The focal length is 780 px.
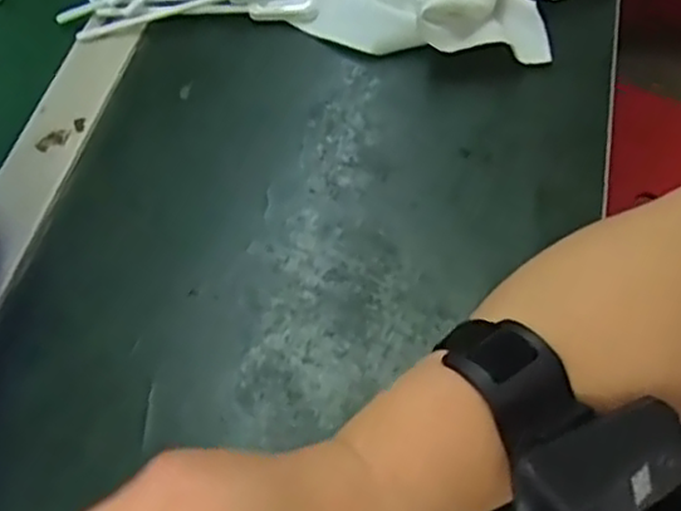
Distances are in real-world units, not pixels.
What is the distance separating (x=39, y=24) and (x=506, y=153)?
32.0 cm

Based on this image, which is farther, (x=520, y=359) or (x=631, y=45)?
(x=631, y=45)

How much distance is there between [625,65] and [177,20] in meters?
1.080

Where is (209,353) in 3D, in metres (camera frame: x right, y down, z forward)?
(-0.065, 0.048, 0.399)

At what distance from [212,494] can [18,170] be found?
0.276m

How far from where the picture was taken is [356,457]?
10.95 inches

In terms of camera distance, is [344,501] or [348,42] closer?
[344,501]

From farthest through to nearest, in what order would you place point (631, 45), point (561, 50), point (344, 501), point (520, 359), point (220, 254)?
point (631, 45), point (561, 50), point (220, 254), point (520, 359), point (344, 501)

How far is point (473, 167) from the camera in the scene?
445mm

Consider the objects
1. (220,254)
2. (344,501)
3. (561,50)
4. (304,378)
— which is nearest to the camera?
(344,501)

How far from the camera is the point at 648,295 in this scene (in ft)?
1.060

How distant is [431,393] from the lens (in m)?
0.296

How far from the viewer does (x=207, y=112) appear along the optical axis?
46.6 centimetres

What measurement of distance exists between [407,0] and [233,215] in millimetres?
178

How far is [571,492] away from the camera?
25.8cm

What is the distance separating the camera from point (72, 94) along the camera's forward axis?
47.8 centimetres

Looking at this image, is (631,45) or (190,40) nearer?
(190,40)

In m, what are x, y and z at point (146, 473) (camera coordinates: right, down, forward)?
(-0.061, 0.069, 0.258)

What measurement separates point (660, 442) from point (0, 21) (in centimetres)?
47.7

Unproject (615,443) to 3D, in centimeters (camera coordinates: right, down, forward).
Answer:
(9.8, 6.7, 28.2)

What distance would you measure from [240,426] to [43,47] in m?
0.291

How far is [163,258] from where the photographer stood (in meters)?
0.424

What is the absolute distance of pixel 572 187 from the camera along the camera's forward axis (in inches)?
17.13
